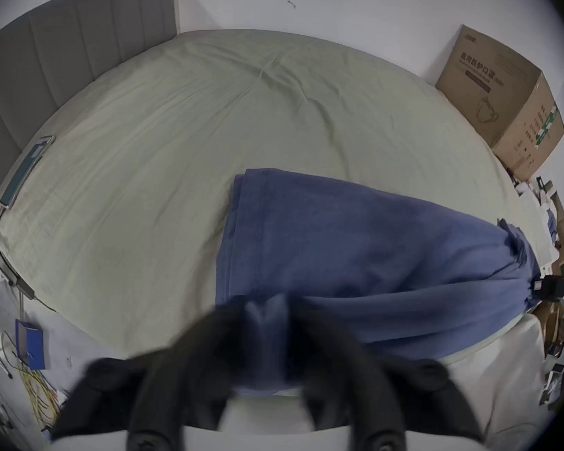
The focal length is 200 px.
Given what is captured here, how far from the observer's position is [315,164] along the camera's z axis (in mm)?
200

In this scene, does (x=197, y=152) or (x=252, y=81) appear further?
(x=252, y=81)

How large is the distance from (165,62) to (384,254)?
592mm

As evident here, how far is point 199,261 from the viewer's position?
0.437ft

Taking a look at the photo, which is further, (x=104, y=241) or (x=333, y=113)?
(x=333, y=113)

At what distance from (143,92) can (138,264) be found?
328mm

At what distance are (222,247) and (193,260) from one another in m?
0.024

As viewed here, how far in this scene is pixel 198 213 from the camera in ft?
0.495

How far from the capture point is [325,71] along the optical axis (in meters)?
0.360

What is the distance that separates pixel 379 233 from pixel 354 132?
161 millimetres

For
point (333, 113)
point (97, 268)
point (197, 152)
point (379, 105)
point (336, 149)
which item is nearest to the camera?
point (97, 268)

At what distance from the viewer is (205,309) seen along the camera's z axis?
0.388ft

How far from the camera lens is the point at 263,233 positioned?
14.2 cm

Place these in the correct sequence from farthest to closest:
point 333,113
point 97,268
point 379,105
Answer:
point 379,105 > point 333,113 > point 97,268

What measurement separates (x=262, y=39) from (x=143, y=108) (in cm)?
57.2

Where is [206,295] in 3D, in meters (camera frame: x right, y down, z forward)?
(-0.051, 0.049, 0.123)

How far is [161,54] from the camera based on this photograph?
361 millimetres

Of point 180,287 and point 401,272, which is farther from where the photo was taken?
point 401,272

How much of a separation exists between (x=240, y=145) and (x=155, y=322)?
7.23 inches

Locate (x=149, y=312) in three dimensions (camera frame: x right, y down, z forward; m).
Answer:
(-0.091, 0.063, 0.109)

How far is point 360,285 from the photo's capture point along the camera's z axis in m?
0.136

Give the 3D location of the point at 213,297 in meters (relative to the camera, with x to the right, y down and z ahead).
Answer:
(-0.046, 0.050, 0.123)

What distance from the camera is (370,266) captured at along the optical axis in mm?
144
